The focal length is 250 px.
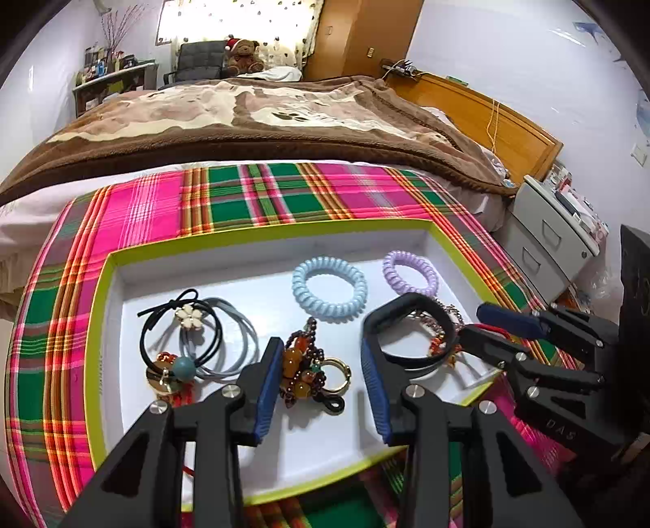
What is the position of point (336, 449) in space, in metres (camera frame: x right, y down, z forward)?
(0.008, 0.092, 0.112)

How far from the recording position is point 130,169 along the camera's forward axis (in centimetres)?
31.3

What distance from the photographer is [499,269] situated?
0.265 m

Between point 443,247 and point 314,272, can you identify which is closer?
point 314,272

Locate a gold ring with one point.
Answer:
(337, 372)

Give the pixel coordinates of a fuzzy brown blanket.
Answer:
[244,118]

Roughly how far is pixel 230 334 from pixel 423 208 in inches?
11.12

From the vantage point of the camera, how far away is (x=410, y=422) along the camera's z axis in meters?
0.067

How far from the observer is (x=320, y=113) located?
840 millimetres

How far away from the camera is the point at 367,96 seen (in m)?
1.196

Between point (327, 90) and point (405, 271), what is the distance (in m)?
1.619

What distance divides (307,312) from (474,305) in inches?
5.82

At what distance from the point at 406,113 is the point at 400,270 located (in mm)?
1238

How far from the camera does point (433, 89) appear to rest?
3.958 feet

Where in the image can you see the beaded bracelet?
[303, 366]

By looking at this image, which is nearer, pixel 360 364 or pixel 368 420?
pixel 368 420

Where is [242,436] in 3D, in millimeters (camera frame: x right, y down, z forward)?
(-25, 49, 64)

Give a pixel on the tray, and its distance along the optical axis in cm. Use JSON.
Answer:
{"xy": [252, 240], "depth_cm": 16.9}

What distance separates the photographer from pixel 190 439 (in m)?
0.063

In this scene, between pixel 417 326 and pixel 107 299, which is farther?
pixel 417 326

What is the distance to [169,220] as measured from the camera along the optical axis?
0.649 feet
